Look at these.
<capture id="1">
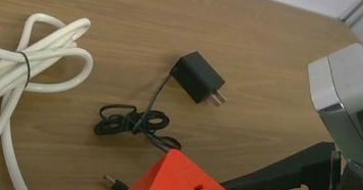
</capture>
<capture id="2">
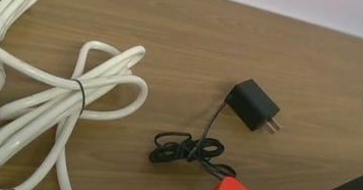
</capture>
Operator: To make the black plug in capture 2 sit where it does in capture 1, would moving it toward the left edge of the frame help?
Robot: Yes
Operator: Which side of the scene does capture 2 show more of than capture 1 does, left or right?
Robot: Left
